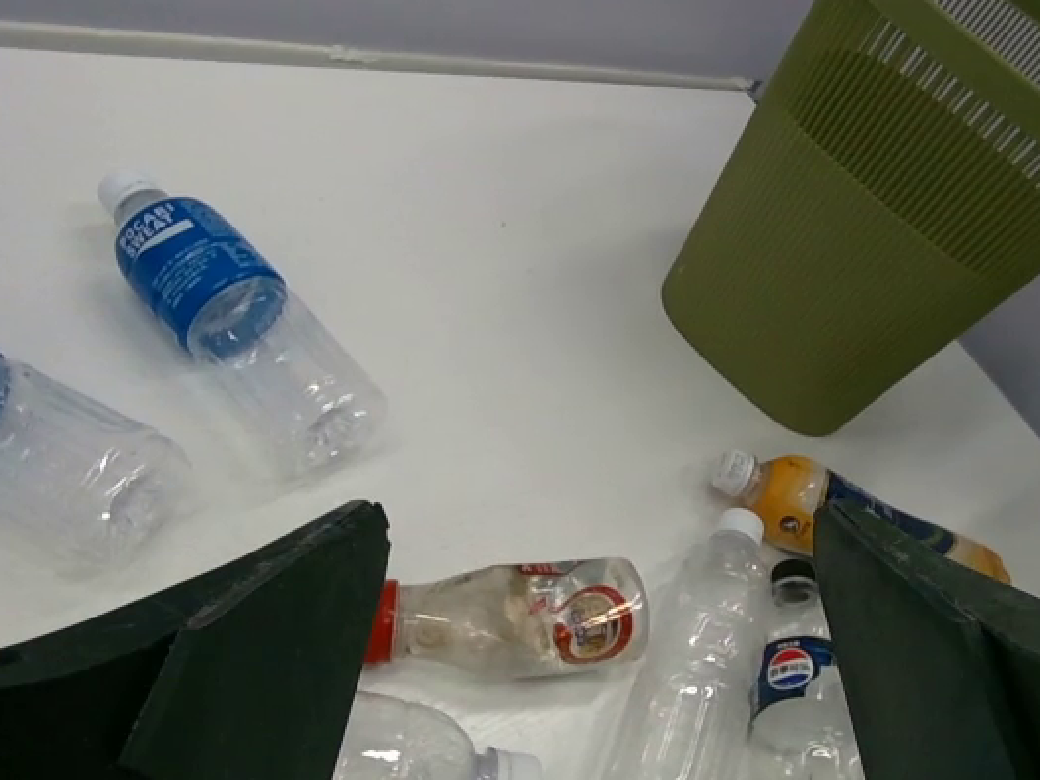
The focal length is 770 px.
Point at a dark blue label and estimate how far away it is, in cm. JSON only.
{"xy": [180, 253], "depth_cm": 40.2}
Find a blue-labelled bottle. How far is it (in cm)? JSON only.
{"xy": [312, 404], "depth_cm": 41.3}
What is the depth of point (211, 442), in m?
0.41
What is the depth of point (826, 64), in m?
0.47
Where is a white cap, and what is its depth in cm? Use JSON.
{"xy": [731, 477], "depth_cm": 52.0}
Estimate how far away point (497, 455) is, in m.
0.49
